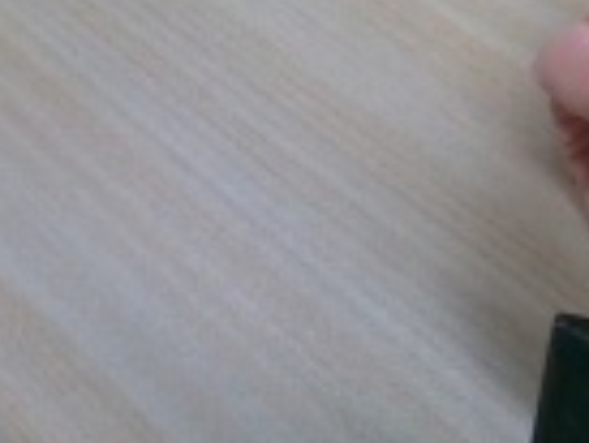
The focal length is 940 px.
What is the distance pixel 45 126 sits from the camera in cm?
14.2

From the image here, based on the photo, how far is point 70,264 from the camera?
0.430 ft

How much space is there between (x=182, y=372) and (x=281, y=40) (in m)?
0.058

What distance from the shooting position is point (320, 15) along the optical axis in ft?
0.518

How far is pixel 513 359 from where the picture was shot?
0.131m

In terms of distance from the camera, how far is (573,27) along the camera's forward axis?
0.125m

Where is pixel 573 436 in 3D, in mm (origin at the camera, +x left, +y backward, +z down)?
(-23, -86, 19)

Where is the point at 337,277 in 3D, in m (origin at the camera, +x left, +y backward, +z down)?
(-0.005, -0.135, 0.008)

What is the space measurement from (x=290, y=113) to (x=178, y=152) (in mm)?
18

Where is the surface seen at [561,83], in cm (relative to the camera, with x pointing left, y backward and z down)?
(-3.1, -12.3, -1.6)

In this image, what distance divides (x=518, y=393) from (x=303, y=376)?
2.7cm

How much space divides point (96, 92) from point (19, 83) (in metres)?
0.013

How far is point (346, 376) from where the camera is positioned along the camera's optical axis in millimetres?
128

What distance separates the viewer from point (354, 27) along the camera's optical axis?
0.157 meters

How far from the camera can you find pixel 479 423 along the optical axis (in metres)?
0.127

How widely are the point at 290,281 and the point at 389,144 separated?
0.090 feet

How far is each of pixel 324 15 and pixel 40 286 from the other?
65mm

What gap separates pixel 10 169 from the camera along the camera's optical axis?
0.452 feet
